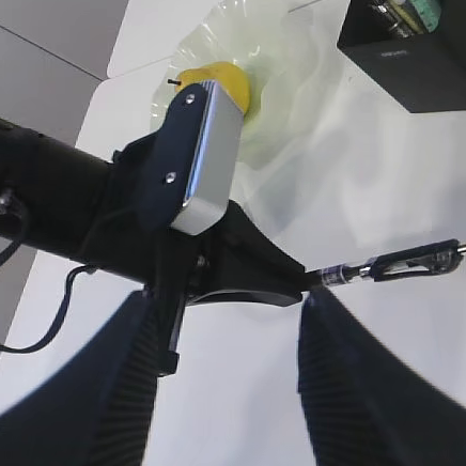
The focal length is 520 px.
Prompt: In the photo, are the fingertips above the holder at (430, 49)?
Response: No.

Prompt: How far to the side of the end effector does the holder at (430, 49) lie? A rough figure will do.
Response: 5 inches right.

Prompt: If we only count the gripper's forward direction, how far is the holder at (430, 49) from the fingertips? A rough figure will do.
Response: About 9 inches.

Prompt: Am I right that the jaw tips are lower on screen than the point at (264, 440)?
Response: No.

